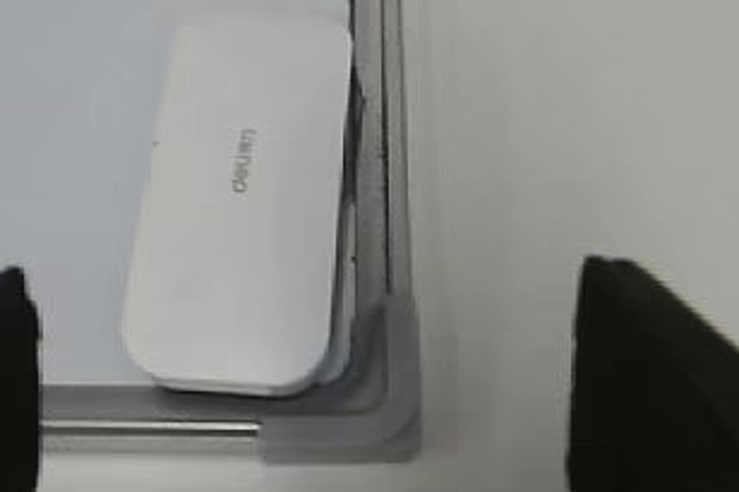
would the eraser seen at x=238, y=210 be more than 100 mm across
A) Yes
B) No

B

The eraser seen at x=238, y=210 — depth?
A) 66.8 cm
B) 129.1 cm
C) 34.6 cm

C

